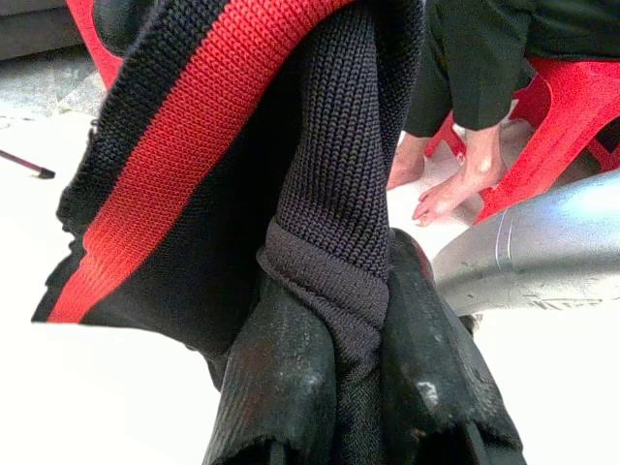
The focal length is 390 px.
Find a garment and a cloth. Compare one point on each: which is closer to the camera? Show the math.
Garment: at (479, 41), depth ≈ 58.7 cm
Cloth: at (192, 178), depth ≈ 6.7 cm
Comparison: 6.7 < 58.7
Closer to the camera: cloth
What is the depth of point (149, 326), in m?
0.094
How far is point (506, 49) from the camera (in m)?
0.584
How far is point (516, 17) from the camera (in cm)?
55.1
